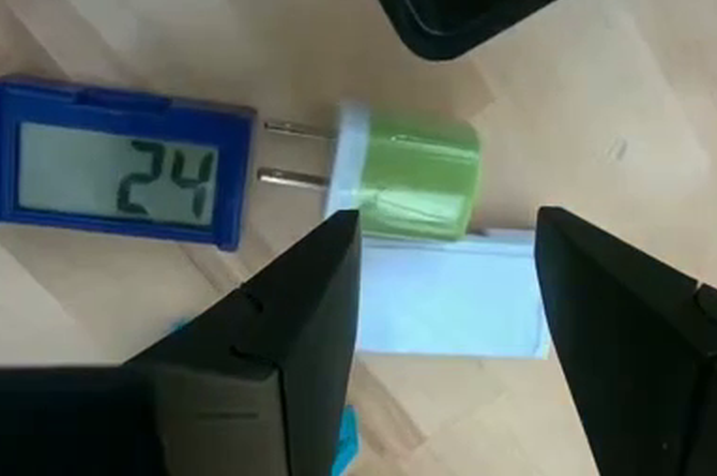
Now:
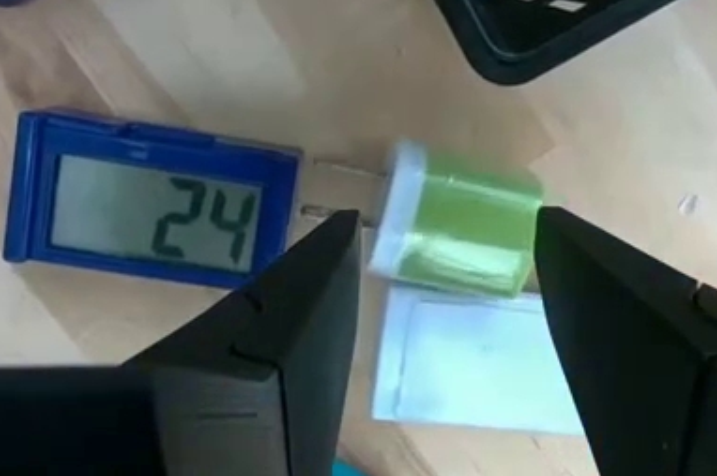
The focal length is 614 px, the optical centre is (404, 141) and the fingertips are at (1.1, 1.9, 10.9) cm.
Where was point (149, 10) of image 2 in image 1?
out of view
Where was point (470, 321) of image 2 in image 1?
[417, 262]
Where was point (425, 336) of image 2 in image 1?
[378, 277]
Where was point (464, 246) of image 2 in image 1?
[409, 195]
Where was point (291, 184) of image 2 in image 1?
[246, 144]
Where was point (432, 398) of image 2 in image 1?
[388, 330]
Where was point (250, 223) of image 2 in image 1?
[209, 181]
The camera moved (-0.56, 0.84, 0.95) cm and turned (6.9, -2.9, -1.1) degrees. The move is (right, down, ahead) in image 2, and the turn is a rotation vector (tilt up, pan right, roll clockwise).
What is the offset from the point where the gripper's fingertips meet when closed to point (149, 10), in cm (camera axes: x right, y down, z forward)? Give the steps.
Same point in image 1: out of view, so can't triangulate
Estimated depth ≈ 14.9 cm
Right of the camera = (x − centre x) × depth / focal length = (149 − 404) × 14.9 / 614 = -6.2 cm
Down from the camera = (y − centre y) × depth / focal length = (10 − 141) × 14.9 / 614 = -3.2 cm
Offset = (right, down, depth) − fingertips = (-6.2, -3.2, 14.9) − (1.1, 1.9, 10.9) = (-7.3, -5.1, 4.0) cm
Between the fingers? no
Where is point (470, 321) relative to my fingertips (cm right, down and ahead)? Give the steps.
Same point in image 1: (417, 262)
Lens distortion: small
Without the rotation = (417, 262) rotated by (-6.9, 2.9, 1.1) degrees = (446, 342)
Shift in x = 446 − 470 = -24 px
Pixels from centre = 446 − 404 = 42 px
Depth = (focal length × move right − pixels from centre × move ahead) / shift = (614 × (-0.56) − 42 × 0.95) / (-24) = (-343.84 − 39.9) / (-24) = -383.74 / (-24) = 16.0 cm
Right of the camera = (x − centre x) × depth / focal length = (470 − 404) × 16.0 / 614 = 1.7 cm
Down from the camera = (y − centre y) × depth / focal length = (321 − 141) × 16.0 / 614 = 4.7 cm
Offset = (right, down, depth) − fingertips = (1.7, 4.7, 16.0) − (1.1, 1.9, 10.9) = (0.6, 2.8, 5.1) cm
Between the fingers? no
